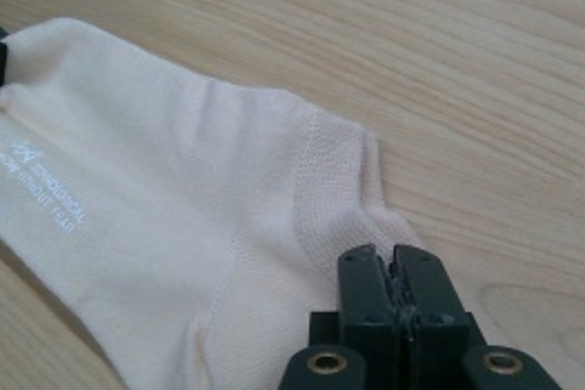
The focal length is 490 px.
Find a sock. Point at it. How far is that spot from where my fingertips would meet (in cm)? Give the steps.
Where the fingertips would meet: at (384, 288), depth: about 11.2 cm
Sock: at (174, 188), depth: about 14.1 cm
Ahead = object depth - fingertip depth = 14.1 - 11.2 = 2.9 cm
Right of the fingertips: about -5.9 cm
Down from the fingertips: about -2.7 cm
Distance = sqrt(ahead^2 + right^2 + down^2) = sqrt(2.9^2 + (-5.9)^2 + (-2.7)^2) = 7.1 cm
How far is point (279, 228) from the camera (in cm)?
12.0
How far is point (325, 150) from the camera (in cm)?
13.1
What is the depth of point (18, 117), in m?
0.168
